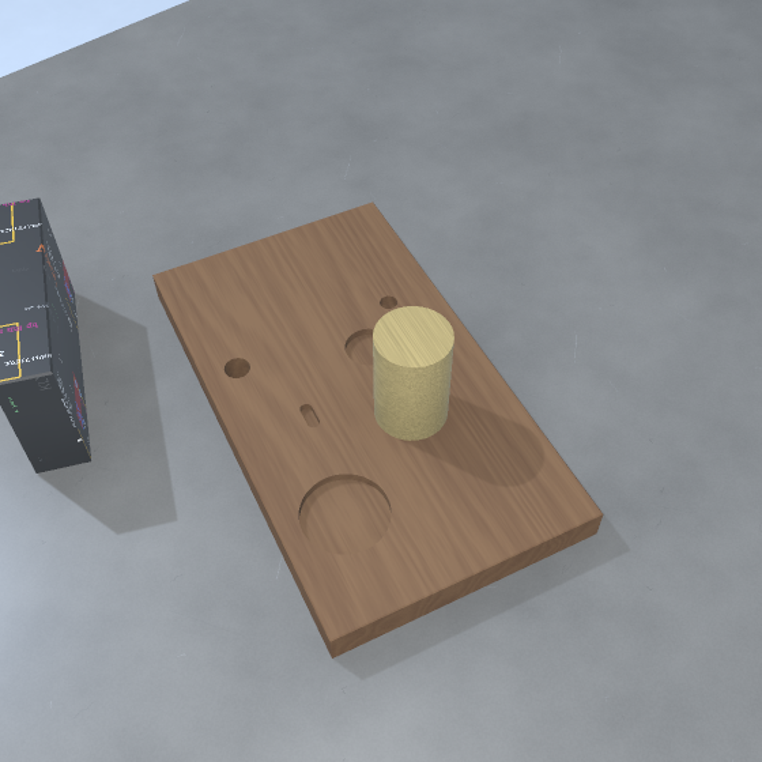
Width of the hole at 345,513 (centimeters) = 3.4
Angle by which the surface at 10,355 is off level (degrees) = 0
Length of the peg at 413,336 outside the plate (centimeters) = 4.5
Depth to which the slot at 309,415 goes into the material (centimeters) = 0.3
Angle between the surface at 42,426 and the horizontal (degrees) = 90
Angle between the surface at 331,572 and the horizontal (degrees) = 0
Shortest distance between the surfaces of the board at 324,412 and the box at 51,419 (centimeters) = 3.7
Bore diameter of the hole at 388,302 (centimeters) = 0.8
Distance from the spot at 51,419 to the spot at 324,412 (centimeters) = 10.3
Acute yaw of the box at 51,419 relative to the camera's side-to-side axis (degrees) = 75
